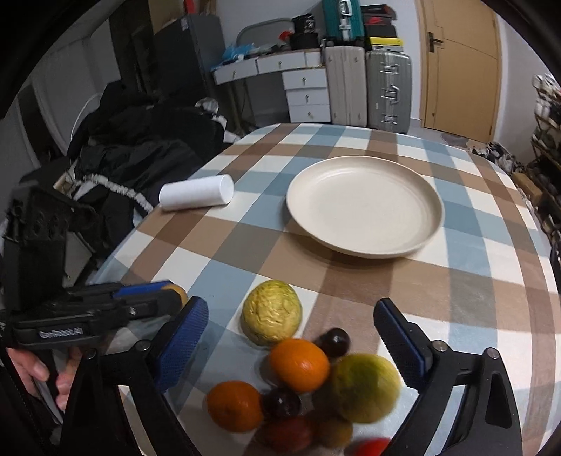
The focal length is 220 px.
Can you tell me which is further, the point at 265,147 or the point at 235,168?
the point at 265,147

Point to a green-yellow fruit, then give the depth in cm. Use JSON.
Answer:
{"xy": [365, 387], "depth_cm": 10.2}

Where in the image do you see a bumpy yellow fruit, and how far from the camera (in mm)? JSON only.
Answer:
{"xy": [272, 317], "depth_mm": 149}

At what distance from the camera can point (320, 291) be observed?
203mm

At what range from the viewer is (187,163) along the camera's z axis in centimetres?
59.9

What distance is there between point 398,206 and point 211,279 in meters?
0.255

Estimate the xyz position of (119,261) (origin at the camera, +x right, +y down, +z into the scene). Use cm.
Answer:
(-28.8, 3.2, 27.6)

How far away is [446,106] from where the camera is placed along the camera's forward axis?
1.435m

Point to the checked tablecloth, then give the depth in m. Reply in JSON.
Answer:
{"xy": [456, 280], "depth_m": 0.181}

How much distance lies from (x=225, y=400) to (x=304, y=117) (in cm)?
196.6

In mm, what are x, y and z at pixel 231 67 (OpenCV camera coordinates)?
(-519, -1554, 1378)

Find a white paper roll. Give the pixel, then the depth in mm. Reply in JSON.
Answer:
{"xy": [195, 192], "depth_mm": 305}

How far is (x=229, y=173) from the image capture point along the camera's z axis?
0.400 meters

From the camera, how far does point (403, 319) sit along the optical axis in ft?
0.277

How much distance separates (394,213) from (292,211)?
0.134 m

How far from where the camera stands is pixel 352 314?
18.2cm

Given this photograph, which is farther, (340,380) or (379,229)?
(379,229)

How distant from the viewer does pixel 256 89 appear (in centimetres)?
188.6

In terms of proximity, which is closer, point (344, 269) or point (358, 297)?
point (358, 297)

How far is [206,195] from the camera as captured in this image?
304 mm

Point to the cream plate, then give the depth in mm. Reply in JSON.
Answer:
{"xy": [365, 207], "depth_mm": 271}

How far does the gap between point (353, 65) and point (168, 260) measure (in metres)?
1.759
